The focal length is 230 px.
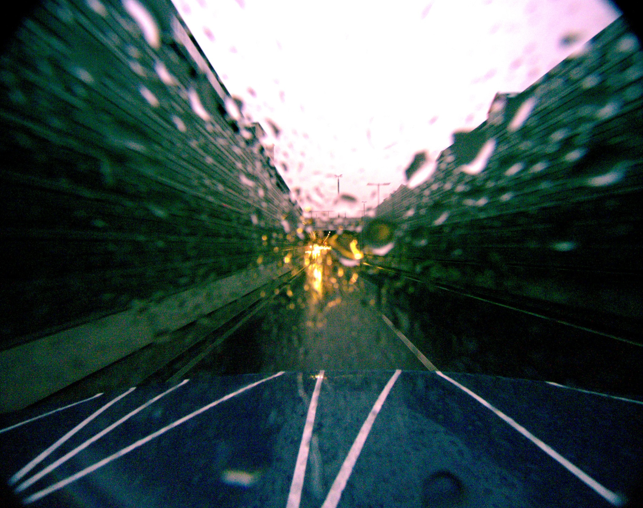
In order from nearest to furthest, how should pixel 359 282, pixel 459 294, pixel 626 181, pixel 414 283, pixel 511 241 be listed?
1. pixel 626 181
2. pixel 511 241
3. pixel 459 294
4. pixel 359 282
5. pixel 414 283

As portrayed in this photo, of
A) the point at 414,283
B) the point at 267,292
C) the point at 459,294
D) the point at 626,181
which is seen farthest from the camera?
the point at 414,283

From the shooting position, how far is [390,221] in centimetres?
1912

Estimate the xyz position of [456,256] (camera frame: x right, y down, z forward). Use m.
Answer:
(5.59, 0.09, 9.38)

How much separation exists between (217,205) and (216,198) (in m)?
0.20

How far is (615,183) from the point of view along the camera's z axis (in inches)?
168

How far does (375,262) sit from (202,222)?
67.6 feet

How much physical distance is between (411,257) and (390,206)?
644 centimetres

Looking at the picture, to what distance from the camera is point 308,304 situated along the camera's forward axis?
24.4 feet

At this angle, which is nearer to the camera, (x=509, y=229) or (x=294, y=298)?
(x=509, y=229)

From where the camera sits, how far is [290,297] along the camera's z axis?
888 cm

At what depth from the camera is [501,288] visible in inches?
266

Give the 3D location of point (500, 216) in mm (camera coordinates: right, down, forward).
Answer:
(5564, -1162, 7035)

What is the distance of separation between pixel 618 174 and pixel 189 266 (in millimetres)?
8515

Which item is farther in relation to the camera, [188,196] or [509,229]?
[509,229]

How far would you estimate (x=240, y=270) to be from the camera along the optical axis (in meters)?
7.64

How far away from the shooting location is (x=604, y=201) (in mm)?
4415

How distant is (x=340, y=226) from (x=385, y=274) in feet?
48.3

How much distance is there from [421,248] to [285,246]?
9002mm

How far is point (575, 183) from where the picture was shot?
494 centimetres

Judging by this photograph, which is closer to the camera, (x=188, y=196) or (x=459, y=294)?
(x=188, y=196)

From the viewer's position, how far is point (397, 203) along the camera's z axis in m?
17.1

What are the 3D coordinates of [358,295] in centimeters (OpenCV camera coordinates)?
(141, 160, 866)
